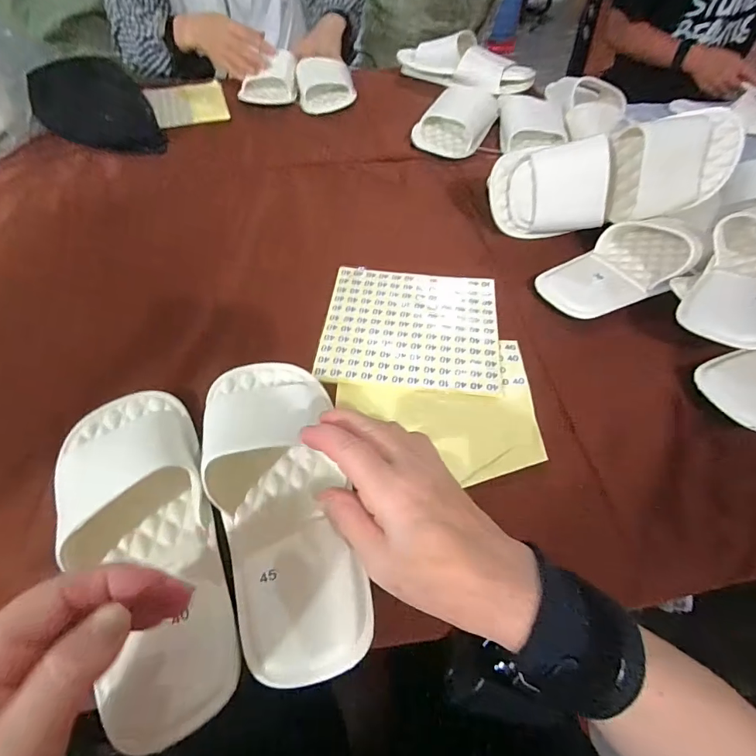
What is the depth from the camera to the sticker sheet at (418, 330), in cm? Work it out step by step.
Opposite edges: (322, 327), (499, 340)
Physical size across the line of sight ~ 17.7 cm
Apparent size = sqrt((499 - 322)**2 + (340 - 327)**2) = 177 px
Focal length ~ 430 px
Distance = focal length * physical size / apparent size = 430 * 17.7 / 177 = 43.0 cm
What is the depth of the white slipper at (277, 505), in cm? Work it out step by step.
Opposite edges: (250, 364), (318, 683)
Physical size across the line of sight ~ 22.3 cm
Apparent size = sqrt((318 - 250)**2 + (683 - 364)**2) = 326 px
Distance = focal length * physical size / apparent size = 430 * 22.3 / 326 = 29.4 cm
